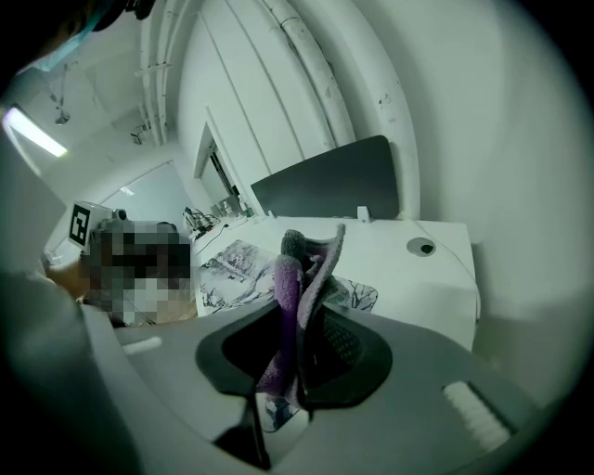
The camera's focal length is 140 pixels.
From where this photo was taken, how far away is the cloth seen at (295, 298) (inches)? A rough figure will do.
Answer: Maybe 4 in.
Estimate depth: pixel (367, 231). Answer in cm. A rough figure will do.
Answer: Roughly 41 cm.
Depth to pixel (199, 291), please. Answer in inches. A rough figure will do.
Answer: Looks like 18 in.
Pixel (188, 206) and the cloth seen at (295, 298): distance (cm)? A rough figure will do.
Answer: Straight line: 348 cm.
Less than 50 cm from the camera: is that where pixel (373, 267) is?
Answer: yes
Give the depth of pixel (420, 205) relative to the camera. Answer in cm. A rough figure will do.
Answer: The depth is 34 cm.
